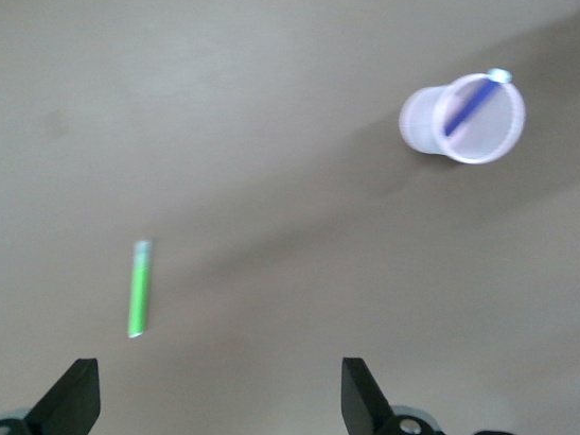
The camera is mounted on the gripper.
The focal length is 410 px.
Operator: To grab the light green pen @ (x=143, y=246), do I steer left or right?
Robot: left
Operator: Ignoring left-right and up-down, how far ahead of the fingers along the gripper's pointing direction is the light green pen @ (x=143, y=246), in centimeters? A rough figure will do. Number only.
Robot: 37
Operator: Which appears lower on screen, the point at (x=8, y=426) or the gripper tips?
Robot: the point at (x=8, y=426)
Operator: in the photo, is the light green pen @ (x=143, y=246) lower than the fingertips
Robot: no
